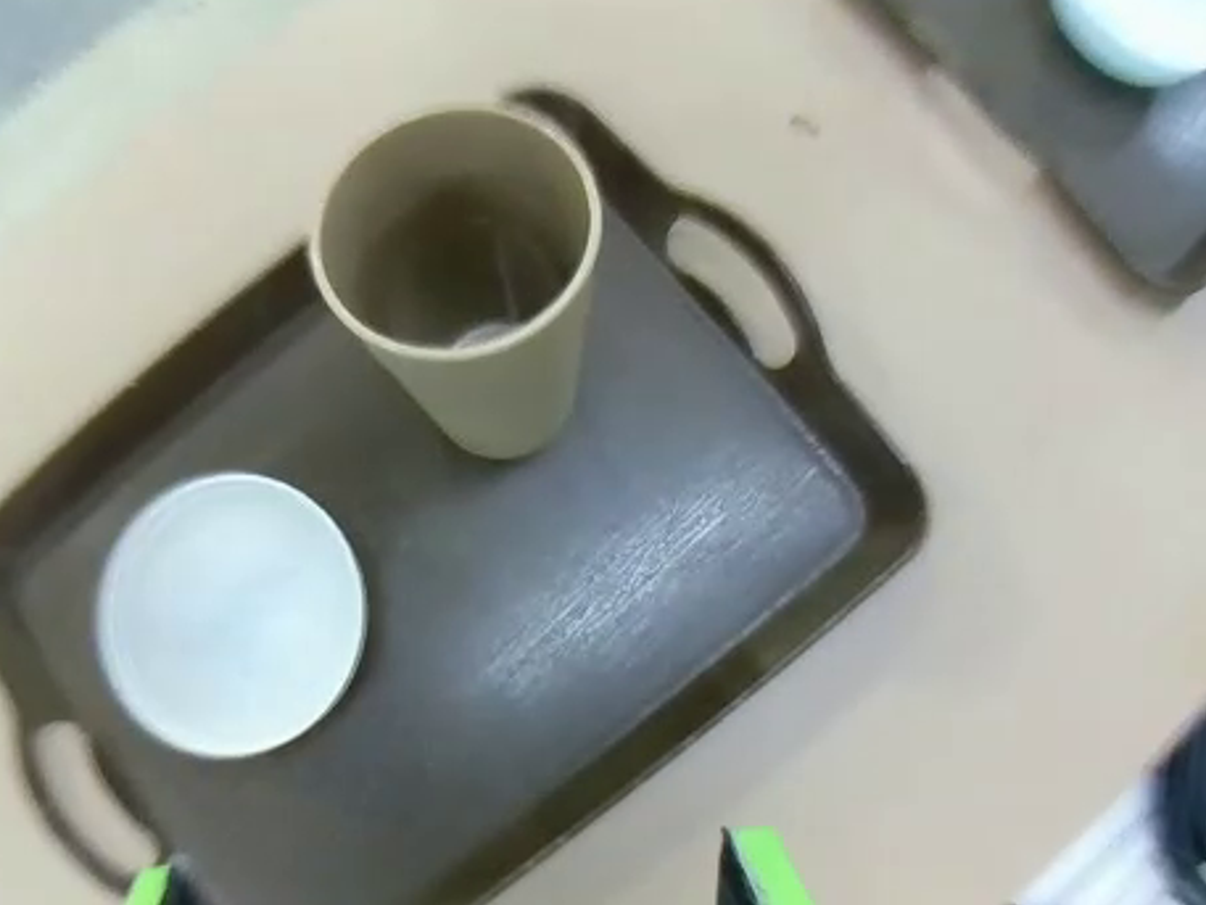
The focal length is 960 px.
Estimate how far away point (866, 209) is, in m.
0.45
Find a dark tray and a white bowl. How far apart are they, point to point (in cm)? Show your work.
Dark tray: pixel (579, 602), depth ≈ 42.3 cm
White bowl: pixel (230, 584), depth ≈ 43.9 cm
Offset in the image plane ≈ 16.4 cm
Depth offset = 43.9 - 42.3 = 1.6 cm
Distance = √(offset in the image plane² + depth offset²) = √(16.4² + 1.6²) = 16.5 cm
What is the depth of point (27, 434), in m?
0.48
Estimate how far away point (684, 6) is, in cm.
48.5
